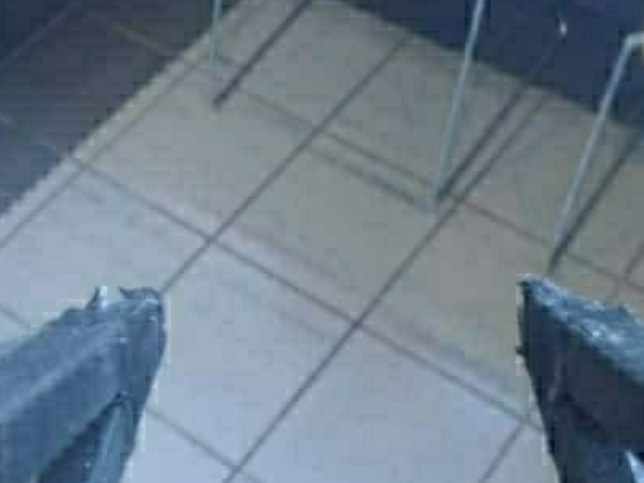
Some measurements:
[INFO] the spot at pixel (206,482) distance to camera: 137.0 centimetres
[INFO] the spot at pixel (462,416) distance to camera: 138.4 centimetres
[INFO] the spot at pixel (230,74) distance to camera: 178.0 centimetres
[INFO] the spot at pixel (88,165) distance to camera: 169.2 centimetres
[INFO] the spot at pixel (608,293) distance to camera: 147.2 centimetres
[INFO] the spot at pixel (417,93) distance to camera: 171.4 centimetres
